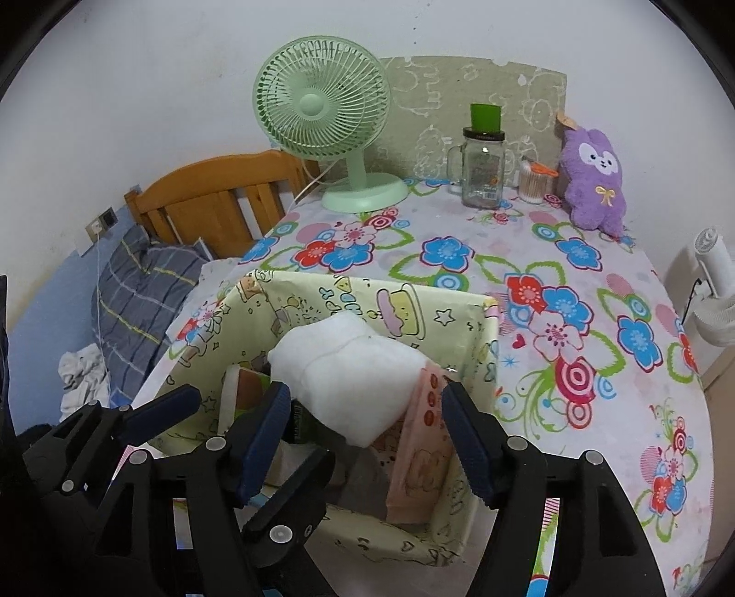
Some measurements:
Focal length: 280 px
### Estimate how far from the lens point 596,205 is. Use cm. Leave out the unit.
33.7

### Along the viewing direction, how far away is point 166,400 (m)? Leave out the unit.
0.116

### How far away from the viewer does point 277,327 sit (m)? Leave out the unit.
0.250

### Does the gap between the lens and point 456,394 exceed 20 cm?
No

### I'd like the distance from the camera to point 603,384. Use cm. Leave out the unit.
19.6

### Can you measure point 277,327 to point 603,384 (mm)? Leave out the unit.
320

